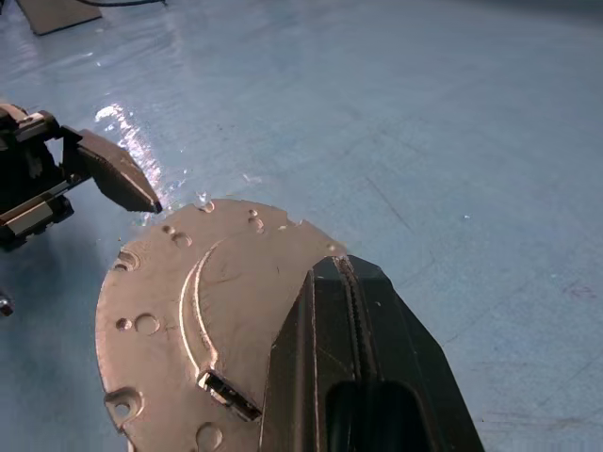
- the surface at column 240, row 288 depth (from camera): 4 inches
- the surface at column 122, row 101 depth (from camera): 16 inches
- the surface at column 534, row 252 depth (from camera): 7 inches
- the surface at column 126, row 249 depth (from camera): 4 inches
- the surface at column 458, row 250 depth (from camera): 8 inches
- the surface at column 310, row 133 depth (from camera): 12 inches
